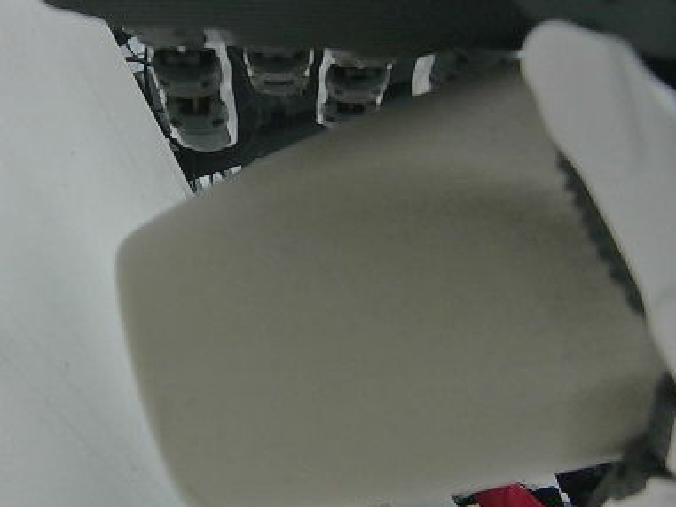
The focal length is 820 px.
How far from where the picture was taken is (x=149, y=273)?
128 millimetres

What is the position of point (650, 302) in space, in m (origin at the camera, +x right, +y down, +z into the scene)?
(0.033, 0.005, 0.089)

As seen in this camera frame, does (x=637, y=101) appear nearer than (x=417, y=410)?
Yes

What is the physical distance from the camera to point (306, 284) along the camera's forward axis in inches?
4.70

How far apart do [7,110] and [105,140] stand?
161mm

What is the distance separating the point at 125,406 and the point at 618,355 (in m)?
0.441

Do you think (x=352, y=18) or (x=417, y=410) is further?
(x=417, y=410)

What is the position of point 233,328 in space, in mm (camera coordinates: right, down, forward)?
(-16, 11, 123)

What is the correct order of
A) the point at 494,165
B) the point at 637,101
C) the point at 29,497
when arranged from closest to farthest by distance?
the point at 637,101 < the point at 494,165 < the point at 29,497

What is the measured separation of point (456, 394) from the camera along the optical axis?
11.6 centimetres

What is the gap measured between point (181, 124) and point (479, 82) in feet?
0.222

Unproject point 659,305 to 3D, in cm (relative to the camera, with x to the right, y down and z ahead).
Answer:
(3.3, 0.5, 8.8)

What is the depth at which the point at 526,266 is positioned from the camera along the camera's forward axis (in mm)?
113

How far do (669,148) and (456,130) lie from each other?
4.1 centimetres

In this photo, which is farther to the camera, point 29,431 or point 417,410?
point 29,431

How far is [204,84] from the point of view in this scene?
147mm

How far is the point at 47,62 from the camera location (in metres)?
0.527

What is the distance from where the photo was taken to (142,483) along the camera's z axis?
507 mm

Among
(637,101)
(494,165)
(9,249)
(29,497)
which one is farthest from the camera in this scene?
(9,249)

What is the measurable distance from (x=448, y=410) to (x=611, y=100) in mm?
53

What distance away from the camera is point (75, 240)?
1.646 feet

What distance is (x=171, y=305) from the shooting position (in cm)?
12.6

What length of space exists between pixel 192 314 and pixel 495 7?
0.211 ft
